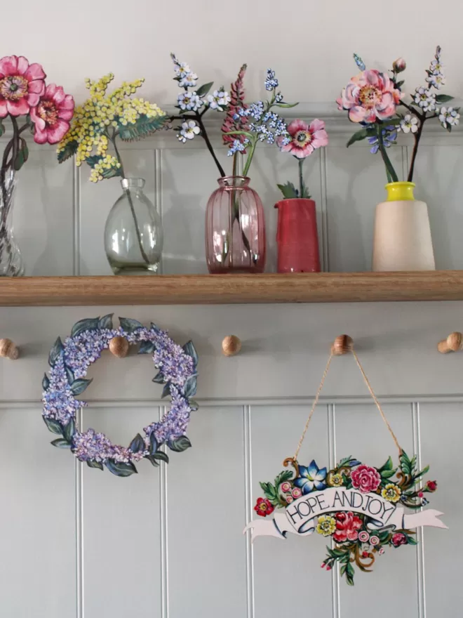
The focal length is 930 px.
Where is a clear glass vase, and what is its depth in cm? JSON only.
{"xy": [133, 232], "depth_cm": 115.6}
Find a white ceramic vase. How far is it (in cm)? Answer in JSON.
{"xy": [402, 232], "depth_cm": 115.7}
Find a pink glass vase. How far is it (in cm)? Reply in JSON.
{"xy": [235, 228], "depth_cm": 115.5}
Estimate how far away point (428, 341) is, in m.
1.215
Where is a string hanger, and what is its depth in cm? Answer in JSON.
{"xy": [341, 350], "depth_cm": 118.1}
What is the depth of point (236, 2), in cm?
124.6
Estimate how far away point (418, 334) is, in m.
1.216
